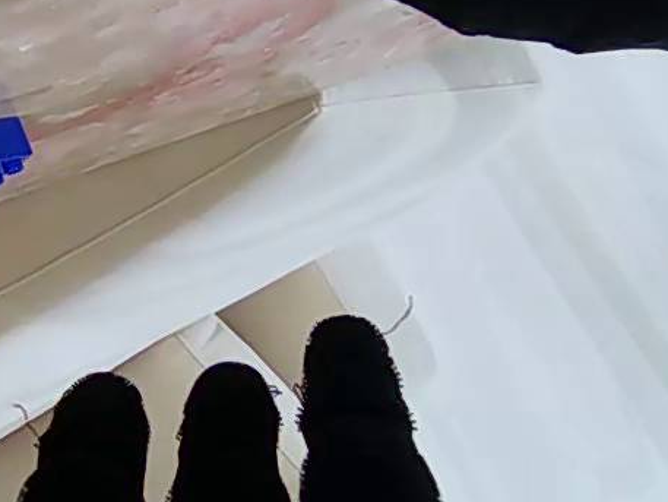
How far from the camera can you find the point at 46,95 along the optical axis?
0.328 m

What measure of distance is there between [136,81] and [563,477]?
1.611 feet

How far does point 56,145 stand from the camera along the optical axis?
420 millimetres

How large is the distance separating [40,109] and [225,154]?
9.87 inches

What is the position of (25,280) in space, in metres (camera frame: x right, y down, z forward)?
(-0.197, 0.019, 0.488)

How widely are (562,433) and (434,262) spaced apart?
0.576 ft

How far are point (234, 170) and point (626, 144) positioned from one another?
1.406 ft

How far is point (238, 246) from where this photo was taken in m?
0.576

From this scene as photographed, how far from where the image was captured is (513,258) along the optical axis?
0.716m

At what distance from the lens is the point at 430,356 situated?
0.647m

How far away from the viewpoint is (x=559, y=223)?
75.3cm

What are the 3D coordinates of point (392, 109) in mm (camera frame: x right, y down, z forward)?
(46, -121, 692)

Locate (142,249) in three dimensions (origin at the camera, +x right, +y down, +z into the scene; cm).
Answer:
(-13.2, -0.1, 53.4)

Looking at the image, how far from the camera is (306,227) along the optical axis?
61.3cm

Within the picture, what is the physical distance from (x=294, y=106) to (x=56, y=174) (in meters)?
0.213

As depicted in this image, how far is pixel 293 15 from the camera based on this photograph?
38.6cm

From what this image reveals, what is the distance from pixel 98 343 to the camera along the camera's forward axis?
50.1cm

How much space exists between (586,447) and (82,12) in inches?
22.91
